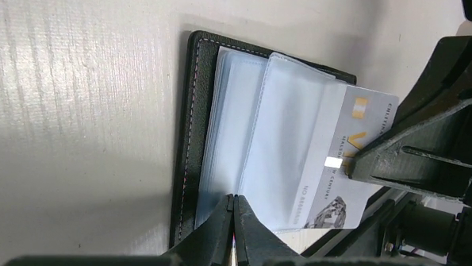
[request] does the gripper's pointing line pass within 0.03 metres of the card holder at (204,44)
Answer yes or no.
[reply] No.
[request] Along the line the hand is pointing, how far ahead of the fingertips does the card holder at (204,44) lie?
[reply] 0.033 metres.
